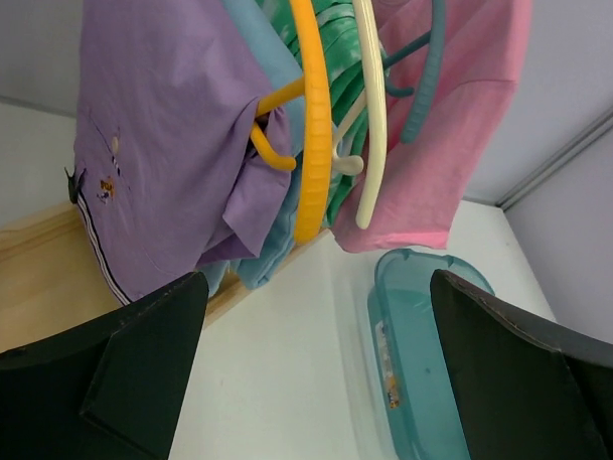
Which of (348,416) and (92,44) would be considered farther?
(348,416)

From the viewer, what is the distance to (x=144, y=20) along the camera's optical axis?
9.39 inches

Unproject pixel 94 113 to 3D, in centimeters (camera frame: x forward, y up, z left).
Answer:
(34.0, 10.1, 18.3)

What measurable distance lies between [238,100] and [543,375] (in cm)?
16.8

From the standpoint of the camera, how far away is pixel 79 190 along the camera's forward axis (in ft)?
1.282

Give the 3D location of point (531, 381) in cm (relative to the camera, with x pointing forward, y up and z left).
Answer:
(7.7, -3.0, -4.5)

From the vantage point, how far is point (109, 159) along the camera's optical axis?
322 millimetres

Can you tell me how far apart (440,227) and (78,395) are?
363 millimetres

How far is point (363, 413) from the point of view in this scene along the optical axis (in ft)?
1.856

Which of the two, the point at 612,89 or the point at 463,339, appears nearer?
the point at 463,339

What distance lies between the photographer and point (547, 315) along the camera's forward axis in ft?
2.840

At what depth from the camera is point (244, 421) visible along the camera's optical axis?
0.498 m

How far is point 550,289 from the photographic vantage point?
36.59 inches

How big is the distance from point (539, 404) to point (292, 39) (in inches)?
12.94

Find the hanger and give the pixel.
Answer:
(312,119)

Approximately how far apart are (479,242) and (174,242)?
2.695ft

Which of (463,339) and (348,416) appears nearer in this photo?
(463,339)

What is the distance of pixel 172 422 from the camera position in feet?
0.389
